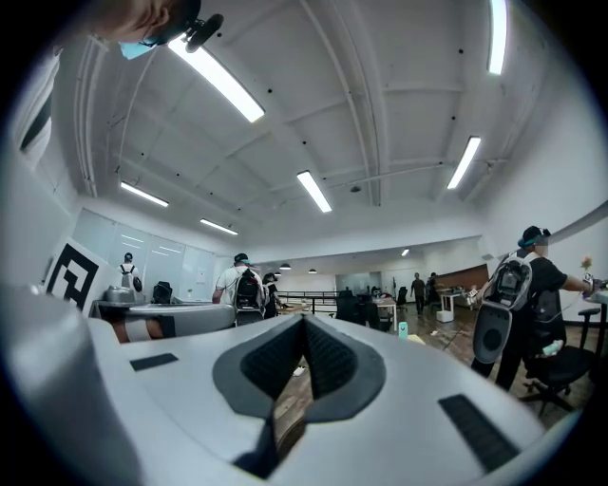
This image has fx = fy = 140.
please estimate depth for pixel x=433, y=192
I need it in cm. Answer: about 300 cm
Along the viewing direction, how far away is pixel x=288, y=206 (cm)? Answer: about 442 cm
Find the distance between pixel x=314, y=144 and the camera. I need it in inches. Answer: about 93 in
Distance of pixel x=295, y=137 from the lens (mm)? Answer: about 2191 mm
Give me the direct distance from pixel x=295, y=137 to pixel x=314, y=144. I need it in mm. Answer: about 383 mm
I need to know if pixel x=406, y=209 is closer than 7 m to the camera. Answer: yes
